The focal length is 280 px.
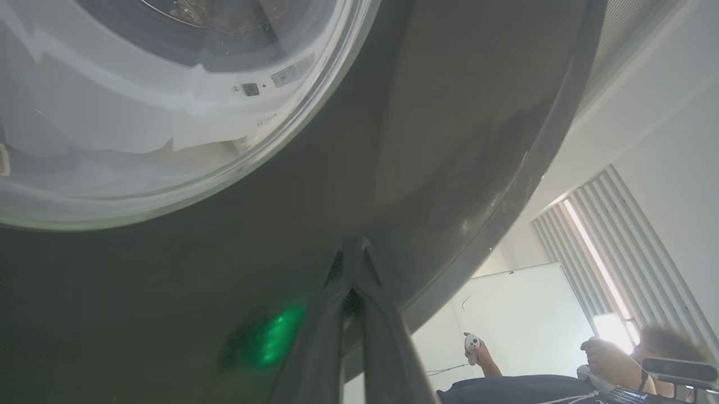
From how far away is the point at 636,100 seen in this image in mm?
1406

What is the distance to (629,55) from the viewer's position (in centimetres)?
131.6

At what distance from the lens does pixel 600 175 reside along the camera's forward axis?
1.744m

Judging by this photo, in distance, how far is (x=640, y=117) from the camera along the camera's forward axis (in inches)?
56.39

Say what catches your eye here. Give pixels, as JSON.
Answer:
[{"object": "person", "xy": [618, 365]}]

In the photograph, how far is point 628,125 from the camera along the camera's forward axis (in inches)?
58.72

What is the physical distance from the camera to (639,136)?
1.480 metres

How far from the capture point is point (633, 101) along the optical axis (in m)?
1.418
